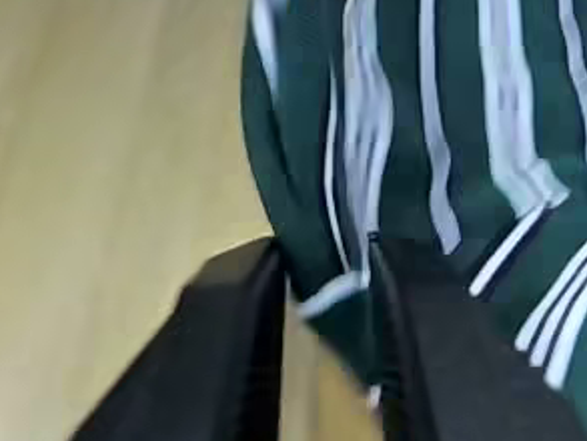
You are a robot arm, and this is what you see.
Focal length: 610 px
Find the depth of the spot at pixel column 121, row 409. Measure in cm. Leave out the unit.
6.8

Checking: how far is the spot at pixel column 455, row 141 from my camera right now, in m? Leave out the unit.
0.153

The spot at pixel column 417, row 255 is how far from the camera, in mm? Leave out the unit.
88

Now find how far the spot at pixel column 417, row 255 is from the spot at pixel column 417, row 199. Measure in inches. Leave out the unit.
2.5

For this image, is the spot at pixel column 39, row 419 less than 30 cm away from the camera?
yes

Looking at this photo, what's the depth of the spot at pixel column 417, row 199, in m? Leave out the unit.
0.149

